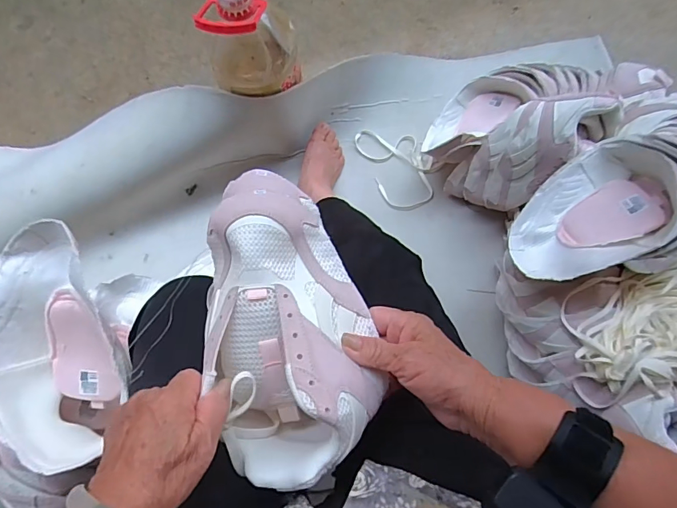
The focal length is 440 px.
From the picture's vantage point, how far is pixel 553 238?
62.4 centimetres

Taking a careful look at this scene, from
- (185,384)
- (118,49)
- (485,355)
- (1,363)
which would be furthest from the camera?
(118,49)

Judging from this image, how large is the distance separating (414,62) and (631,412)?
0.721m

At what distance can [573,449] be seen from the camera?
0.874ft

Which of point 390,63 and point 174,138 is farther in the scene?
point 390,63

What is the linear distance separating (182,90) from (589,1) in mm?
960

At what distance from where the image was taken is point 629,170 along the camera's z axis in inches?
23.95

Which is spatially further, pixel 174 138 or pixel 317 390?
pixel 174 138

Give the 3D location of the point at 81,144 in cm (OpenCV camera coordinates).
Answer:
(-46.7, -19.9, 79.9)

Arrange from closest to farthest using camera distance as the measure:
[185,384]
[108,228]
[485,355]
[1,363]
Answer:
1. [185,384]
2. [1,363]
3. [485,355]
4. [108,228]

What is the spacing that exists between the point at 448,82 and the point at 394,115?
0.134 m

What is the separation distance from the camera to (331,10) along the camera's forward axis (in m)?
1.053

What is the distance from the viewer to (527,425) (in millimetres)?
283

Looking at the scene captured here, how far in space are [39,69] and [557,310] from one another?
3.918 ft

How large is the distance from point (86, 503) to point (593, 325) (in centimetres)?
61.1

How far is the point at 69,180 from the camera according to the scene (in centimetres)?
75.7

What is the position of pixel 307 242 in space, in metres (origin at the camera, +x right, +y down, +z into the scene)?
(-0.026, -0.009, 0.371)

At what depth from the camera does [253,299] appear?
346 millimetres

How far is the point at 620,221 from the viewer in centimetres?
59.2

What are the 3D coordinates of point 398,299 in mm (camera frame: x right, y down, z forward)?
(60, 45, 440)

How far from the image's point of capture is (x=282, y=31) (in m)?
0.711

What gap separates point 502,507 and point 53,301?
0.444 metres

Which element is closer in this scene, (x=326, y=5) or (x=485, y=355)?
(x=485, y=355)
